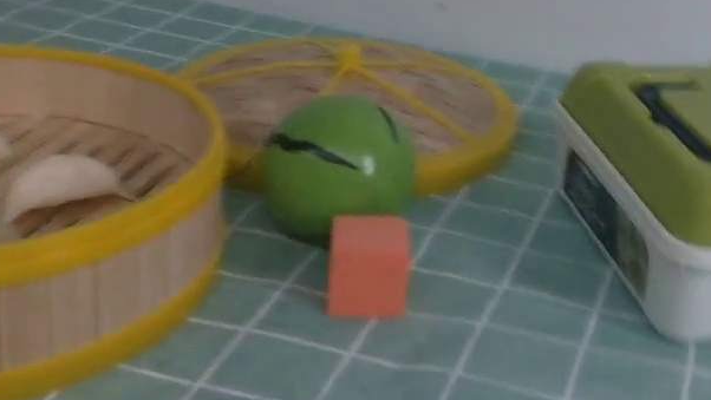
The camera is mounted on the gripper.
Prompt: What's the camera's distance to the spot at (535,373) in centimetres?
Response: 46.2 centimetres

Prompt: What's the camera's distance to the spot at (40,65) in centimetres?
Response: 59.0 centimetres

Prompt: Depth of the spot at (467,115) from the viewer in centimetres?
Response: 64.2 centimetres

